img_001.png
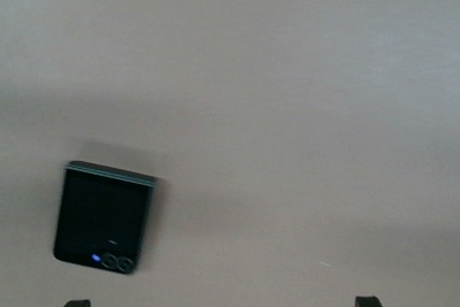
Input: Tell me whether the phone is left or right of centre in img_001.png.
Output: left
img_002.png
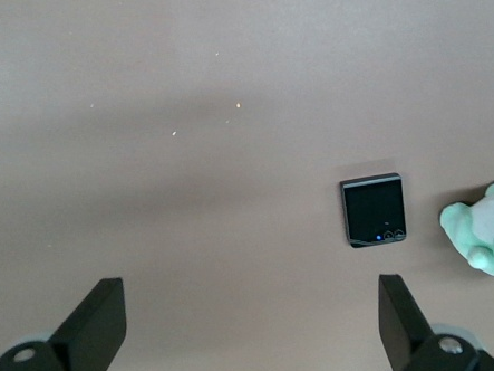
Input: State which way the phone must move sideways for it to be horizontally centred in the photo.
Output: left
